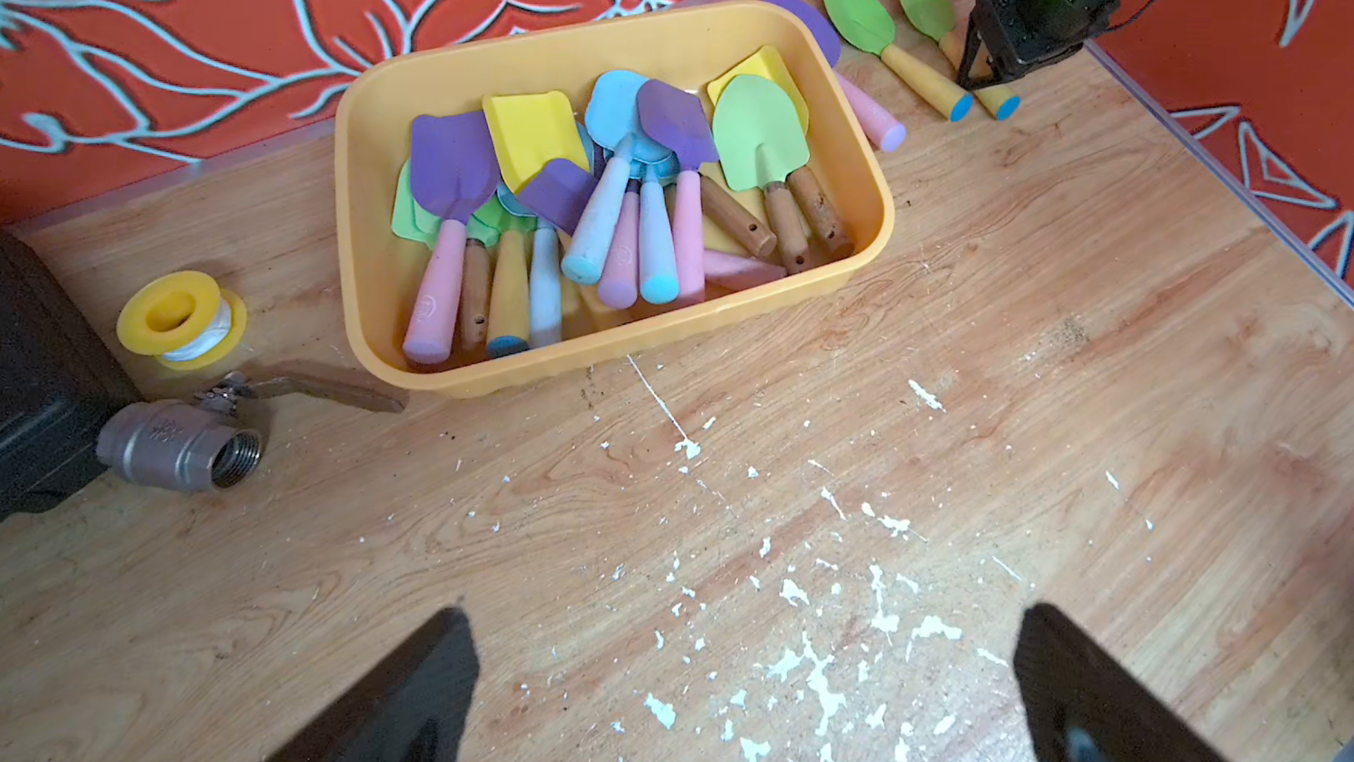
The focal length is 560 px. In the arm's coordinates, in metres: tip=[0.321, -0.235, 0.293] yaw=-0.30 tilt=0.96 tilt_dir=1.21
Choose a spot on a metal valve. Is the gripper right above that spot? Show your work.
Metal valve: pixel (183, 439)
Going straight down, the gripper lands at: (702, 634)
Error right in the image ~ -0.296 m
Error up in the image ~ 0.092 m
Image right, in the arm's axes = (cos(yaw), sin(yaw)) = (cos(-0.30), sin(-0.30)) = (0.955, -0.296)
Image up, in the arm's axes = (-sin(yaw), cos(yaw)) = (0.296, 0.955)
Move = error right * image right + error up * image up = -0.296 * (0.955, -0.296) + 0.092 * (0.296, 0.955) = (-0.255, 0.175) m
New position = tip + move = (0.321, -0.235) + (-0.255, 0.175) = (0.066, -0.060) m
Length of the move = sqrt((-0.255)**2 + 0.175**2) = 0.309 m
Lined up (within 0.02 m)? 0.309 >= 0.02, so no
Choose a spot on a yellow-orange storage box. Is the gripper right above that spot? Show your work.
Yellow-orange storage box: pixel (623, 30)
Going straight down, the gripper lands at: (702, 634)
Error right in the image ~ -0.074 m
Error up in the image ~ 0.389 m
Image right, in the arm's axes = (cos(yaw), sin(yaw)) = (cos(-0.30), sin(-0.30)) = (0.955, -0.296)
Image up, in the arm's axes = (-sin(yaw), cos(yaw)) = (0.296, 0.955)
Move = error right * image right + error up * image up = -0.074 * (0.955, -0.296) + 0.389 * (0.296, 0.955) = (0.044, 0.393) m
New position = tip + move = (0.321, -0.235) + (0.044, 0.393) = (0.365, 0.158) m
Length of the move = sqrt(0.044**2 + 0.393**2) = 0.395 m
Lined up (within 0.02 m)? 0.395 >= 0.02, so no
